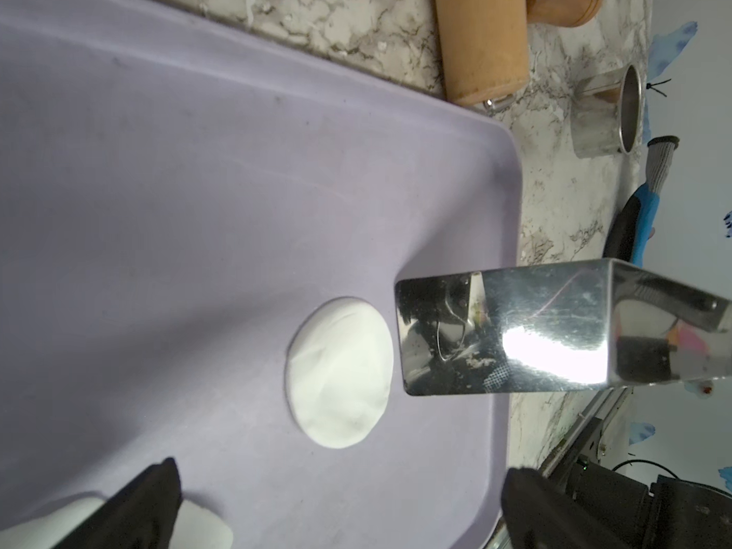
Teleop check — nudging the hand 3.6 centimeters forward, would it still be short of the dough at column 340, row 360? Return a boolean.
True
